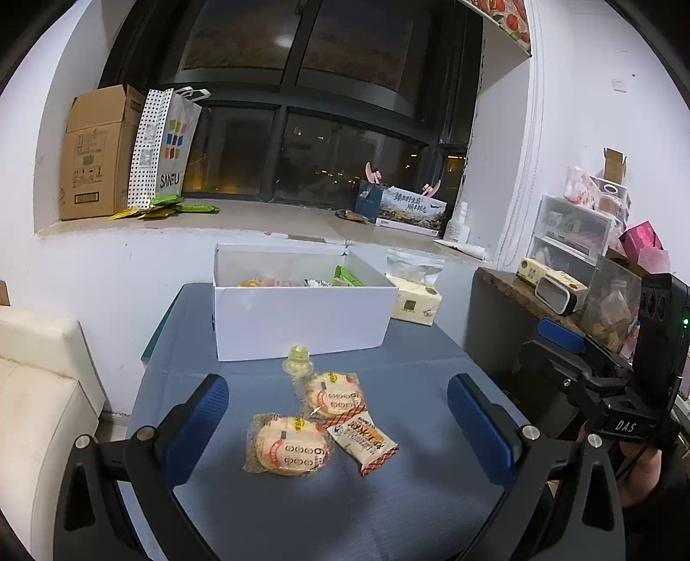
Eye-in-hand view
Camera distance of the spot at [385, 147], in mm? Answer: Approximately 1052 millimetres.
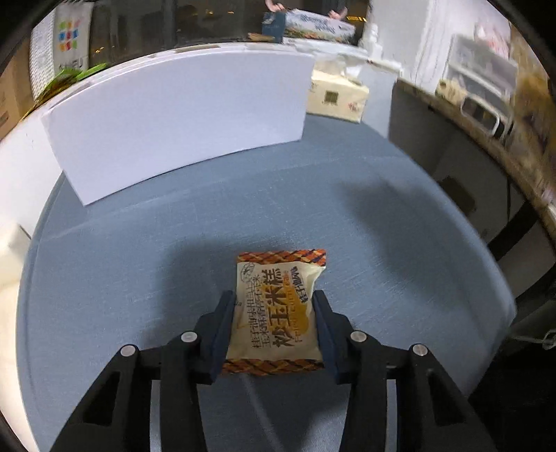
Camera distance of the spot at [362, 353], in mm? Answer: Approximately 67 millimetres.
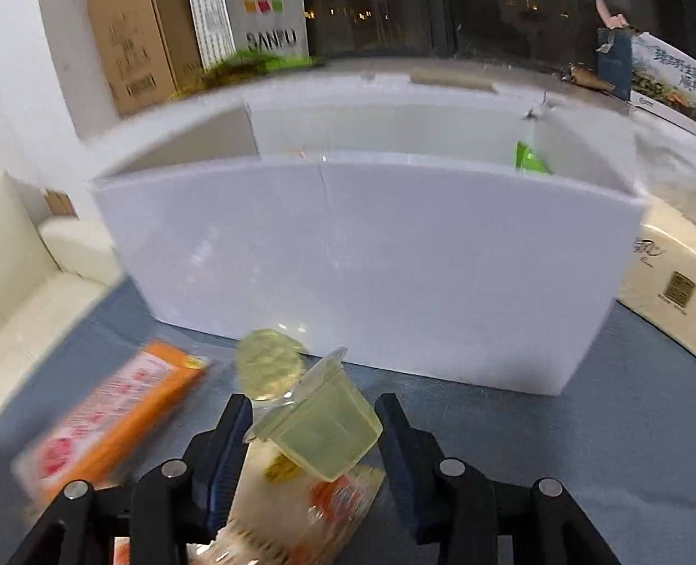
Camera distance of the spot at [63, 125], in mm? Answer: Approximately 553 millimetres.
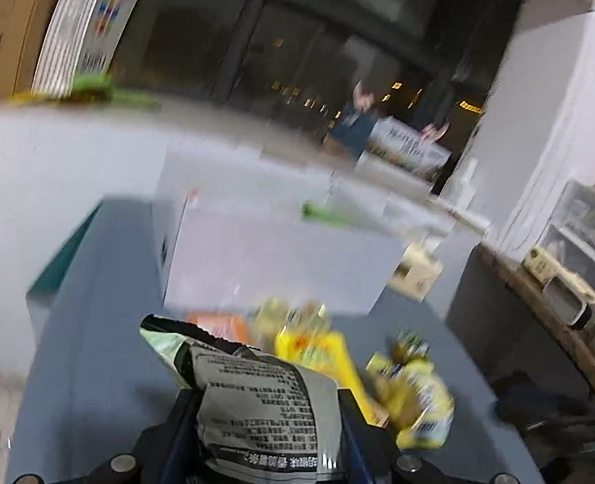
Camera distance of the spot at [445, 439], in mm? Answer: Approximately 303 millimetres.
